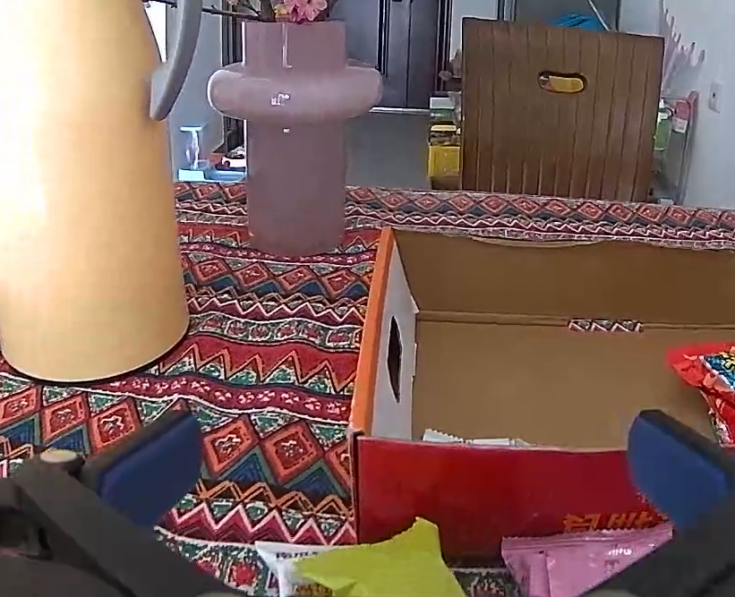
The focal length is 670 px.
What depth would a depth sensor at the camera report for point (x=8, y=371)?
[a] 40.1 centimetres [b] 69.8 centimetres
a
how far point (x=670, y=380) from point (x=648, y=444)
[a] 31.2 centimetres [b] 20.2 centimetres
a
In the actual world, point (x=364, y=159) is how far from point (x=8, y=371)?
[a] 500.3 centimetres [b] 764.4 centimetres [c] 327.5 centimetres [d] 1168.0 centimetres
c
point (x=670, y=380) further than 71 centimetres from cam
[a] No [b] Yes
a
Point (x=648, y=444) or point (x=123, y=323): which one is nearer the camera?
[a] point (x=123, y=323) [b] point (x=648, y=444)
b
